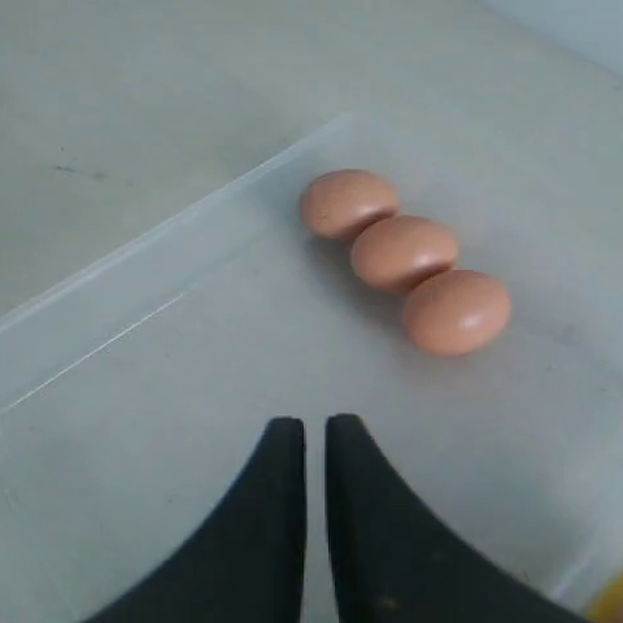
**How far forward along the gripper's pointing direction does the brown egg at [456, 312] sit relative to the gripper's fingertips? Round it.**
Roughly 19 cm ahead of the tips.

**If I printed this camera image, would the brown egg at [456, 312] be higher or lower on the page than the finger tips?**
The brown egg at [456, 312] is higher in the camera image.

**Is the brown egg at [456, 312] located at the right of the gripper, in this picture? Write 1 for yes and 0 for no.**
1

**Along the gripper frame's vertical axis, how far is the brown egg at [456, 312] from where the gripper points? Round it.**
Shift 5 cm down.

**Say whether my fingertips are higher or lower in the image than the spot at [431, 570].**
The fingertips are higher in the image.

